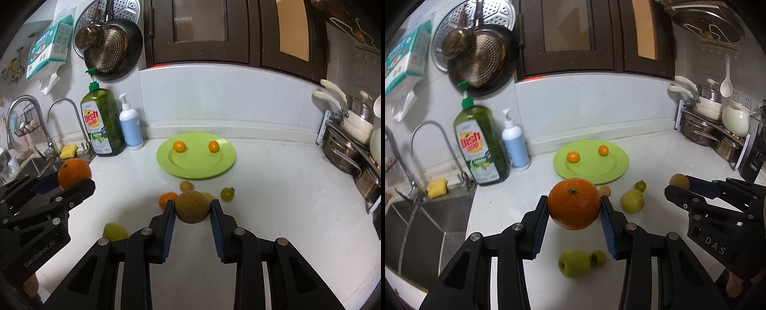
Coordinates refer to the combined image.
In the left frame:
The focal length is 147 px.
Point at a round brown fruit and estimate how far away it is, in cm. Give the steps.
Pixel: (192, 206)
Edge pixels: (174, 207), (209, 207)
Apparent size = 209 - 174 = 35 px
True size: about 2.6 cm
Depth = focal length * true size / apparent size = 147 * 2.6 / 35 = 10.9 cm
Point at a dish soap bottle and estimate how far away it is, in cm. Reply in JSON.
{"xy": [102, 124], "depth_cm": 36.4}
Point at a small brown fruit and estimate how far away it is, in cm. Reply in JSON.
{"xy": [185, 185], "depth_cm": 30.4}
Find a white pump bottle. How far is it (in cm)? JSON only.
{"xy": [131, 129], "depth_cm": 41.1}
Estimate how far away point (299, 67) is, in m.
0.367
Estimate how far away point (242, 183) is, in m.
0.330
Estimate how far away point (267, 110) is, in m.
0.443
